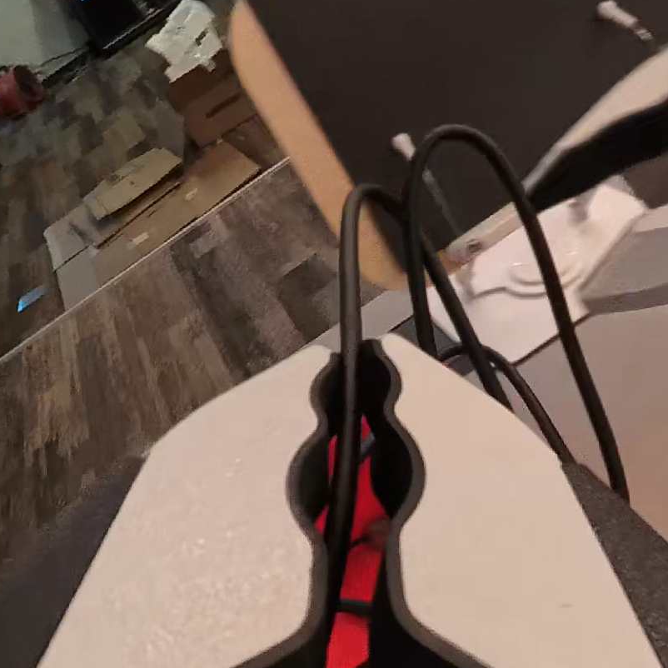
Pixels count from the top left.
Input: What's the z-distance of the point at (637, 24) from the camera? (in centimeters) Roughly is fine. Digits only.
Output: 49
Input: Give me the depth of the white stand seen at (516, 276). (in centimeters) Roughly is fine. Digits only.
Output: 64
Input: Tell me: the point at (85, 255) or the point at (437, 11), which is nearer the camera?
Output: point at (437, 11)
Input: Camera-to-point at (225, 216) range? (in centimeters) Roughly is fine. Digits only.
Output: 289
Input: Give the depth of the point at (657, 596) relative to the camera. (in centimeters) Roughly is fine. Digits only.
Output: 7
